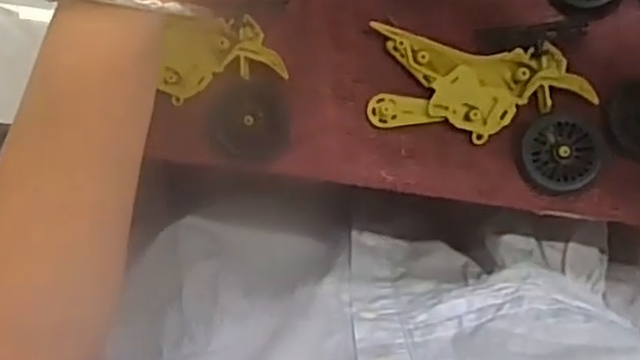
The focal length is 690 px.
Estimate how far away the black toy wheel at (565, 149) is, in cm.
32.6
